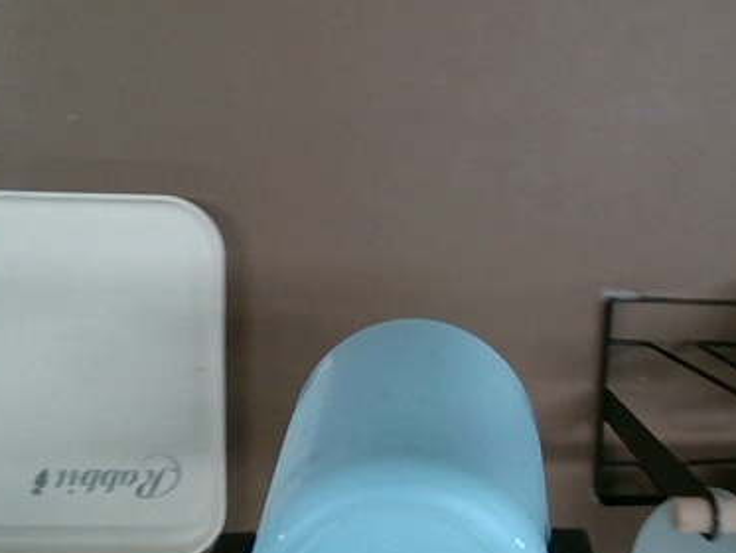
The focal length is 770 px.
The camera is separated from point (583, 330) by 18.1 inches.
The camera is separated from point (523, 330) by 18.1 inches.
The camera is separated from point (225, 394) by 18.6 inches.
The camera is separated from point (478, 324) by 18.2 inches.
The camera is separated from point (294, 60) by 17.5 inches.
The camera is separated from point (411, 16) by 17.3 inches.
